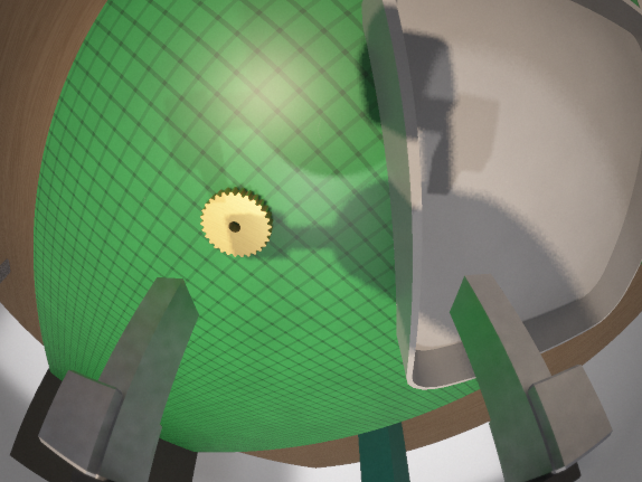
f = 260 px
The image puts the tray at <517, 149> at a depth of one hundred twenty-three millimetres.
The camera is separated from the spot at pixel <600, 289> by one hundred eighty-five millimetres.
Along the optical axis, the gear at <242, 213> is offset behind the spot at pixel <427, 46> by forty-six millimetres.
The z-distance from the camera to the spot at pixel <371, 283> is one hundred eighty-two millimetres.
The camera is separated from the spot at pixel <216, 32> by ninety-six millimetres.
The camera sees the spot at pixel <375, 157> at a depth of one hundred thirty-four millimetres.
